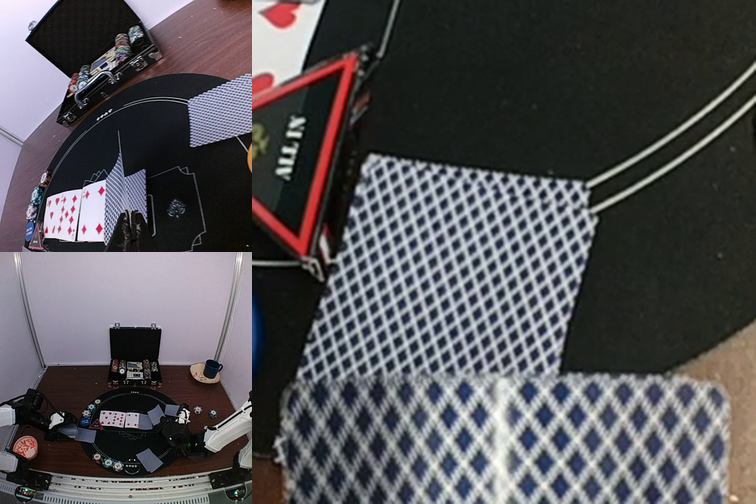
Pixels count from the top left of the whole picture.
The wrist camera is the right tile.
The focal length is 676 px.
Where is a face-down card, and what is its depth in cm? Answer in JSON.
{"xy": [449, 264], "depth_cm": 17.1}
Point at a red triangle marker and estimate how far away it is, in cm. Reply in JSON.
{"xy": [274, 149], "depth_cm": 18.0}
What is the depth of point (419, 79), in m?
0.193
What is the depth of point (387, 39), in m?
0.199
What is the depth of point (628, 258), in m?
0.167
